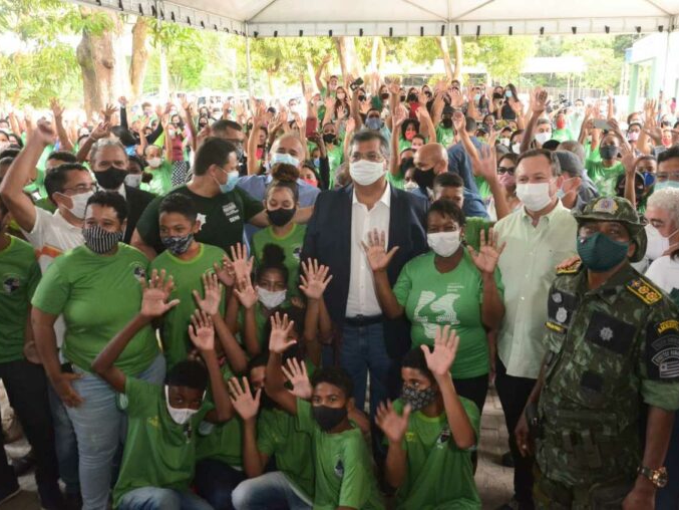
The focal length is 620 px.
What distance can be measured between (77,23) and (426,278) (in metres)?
11.1

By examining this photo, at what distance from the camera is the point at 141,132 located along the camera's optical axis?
8232mm

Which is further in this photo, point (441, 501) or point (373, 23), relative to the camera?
point (373, 23)

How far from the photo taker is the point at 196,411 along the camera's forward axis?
10.1 ft

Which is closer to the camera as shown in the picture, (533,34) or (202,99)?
(533,34)

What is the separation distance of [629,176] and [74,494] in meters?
4.00

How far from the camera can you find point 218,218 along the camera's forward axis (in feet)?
12.1

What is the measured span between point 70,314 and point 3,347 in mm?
710

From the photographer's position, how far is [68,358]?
3056mm

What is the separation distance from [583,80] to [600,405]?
74095mm

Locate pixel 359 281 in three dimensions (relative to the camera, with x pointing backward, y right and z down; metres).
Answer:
(-3.43, 0.11, 0.15)

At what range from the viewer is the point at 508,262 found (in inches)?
121

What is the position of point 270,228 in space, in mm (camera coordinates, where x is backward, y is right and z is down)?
(-3787, -423, -163)

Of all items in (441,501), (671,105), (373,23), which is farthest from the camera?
(671,105)

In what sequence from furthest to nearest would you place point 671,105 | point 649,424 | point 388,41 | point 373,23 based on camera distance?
1. point 388,41
2. point 671,105
3. point 373,23
4. point 649,424

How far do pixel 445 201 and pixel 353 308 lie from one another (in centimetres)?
79

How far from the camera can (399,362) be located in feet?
11.3

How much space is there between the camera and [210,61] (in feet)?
138

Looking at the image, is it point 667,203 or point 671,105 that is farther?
point 671,105

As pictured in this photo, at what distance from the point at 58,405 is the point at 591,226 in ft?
9.46

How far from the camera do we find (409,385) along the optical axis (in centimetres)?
293

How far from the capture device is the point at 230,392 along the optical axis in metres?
3.31

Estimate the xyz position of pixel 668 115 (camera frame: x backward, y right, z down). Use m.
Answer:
(-14.32, 7.68, -3.24)
